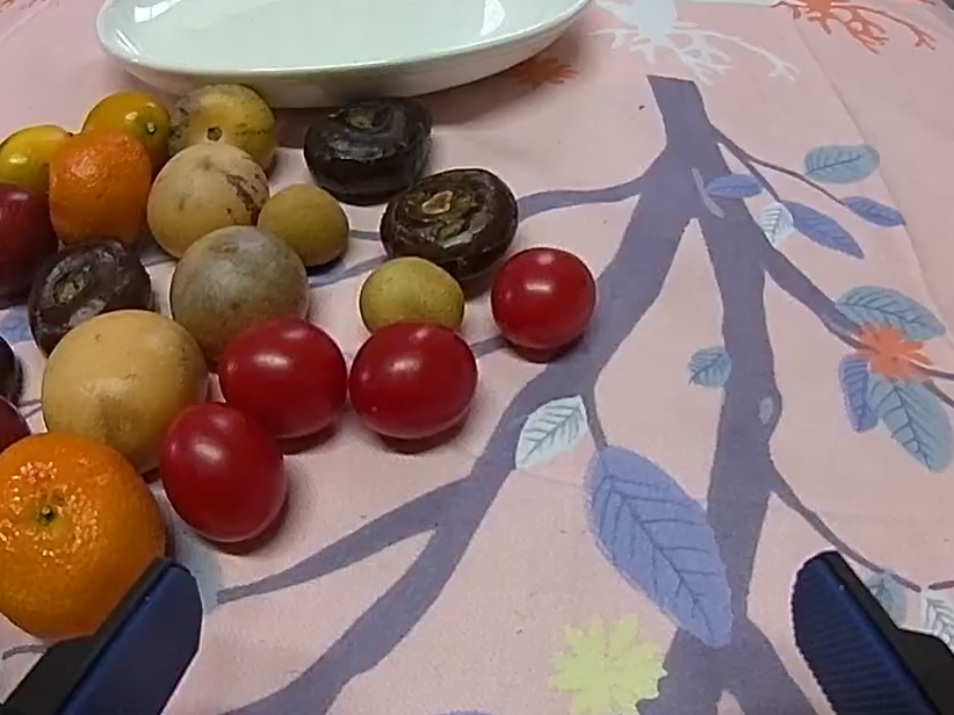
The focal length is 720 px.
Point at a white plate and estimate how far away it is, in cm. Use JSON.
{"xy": [331, 6], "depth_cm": 35.0}
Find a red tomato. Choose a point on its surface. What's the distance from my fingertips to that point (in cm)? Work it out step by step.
Where the fingertips would meet: at (505, 555), depth ≈ 12.9 cm
Red tomato: at (414, 373), depth ≈ 16.8 cm
Forward = object depth − fingertip depth = 16.8 − 12.9 = 3.9 cm
Right of the fingertips ≈ -2.1 cm
Down from the fingertips ≈ -3.3 cm
Straight-line distance = √(forward² + right² + down²) = √(3.9² + (-2.1)² + (-3.3)²) = 5.5 cm
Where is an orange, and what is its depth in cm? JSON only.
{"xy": [66, 525], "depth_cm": 12.0}
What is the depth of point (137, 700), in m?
0.082
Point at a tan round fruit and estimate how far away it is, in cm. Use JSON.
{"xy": [117, 378], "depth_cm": 15.3}
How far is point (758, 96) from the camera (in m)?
0.311
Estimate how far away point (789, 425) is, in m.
0.187
